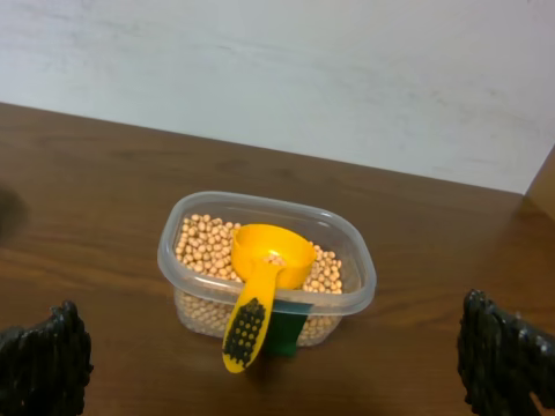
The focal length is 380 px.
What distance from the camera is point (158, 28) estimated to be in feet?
1.696

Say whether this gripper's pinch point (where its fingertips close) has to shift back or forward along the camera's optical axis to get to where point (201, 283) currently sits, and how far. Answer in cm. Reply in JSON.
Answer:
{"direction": "forward", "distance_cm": 13.9}

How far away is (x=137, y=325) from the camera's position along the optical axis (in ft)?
0.922

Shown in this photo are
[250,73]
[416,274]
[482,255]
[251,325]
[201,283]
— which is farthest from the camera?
[250,73]

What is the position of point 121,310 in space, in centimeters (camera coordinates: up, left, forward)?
(-8.0, 12.2, 29.0)

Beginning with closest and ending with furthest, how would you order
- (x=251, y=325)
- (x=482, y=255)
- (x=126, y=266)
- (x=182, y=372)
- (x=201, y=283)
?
(x=251, y=325) → (x=201, y=283) → (x=182, y=372) → (x=126, y=266) → (x=482, y=255)

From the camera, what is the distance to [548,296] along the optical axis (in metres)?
0.448

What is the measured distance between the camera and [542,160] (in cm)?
68.8

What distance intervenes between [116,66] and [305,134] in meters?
0.307

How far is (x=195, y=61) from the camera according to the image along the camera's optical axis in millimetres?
546

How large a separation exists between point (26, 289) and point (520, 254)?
57.7cm

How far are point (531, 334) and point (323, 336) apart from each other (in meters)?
0.234

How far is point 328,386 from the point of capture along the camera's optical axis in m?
0.276

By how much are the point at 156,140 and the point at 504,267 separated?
0.507 metres

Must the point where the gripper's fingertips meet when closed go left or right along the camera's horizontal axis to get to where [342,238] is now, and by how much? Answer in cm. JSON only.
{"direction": "right", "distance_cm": 6.0}

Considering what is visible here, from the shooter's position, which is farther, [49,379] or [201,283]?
[201,283]

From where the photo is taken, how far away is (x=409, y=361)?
12.36 inches

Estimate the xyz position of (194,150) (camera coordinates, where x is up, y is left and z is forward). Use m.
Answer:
(0.086, 0.124, 0.559)

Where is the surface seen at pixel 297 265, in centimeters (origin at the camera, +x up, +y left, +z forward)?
(-4.5, -1.6, 29.8)

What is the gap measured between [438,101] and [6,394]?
0.661 metres

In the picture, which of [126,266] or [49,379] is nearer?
[49,379]

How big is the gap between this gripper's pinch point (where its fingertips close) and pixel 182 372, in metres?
0.193

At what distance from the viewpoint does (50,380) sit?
81 millimetres

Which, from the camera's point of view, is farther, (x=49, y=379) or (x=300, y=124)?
(x=300, y=124)

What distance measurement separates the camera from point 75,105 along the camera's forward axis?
56.0cm

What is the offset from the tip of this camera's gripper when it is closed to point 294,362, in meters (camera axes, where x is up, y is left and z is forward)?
(-0.084, -0.016, 0.193)

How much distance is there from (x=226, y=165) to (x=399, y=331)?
322 millimetres
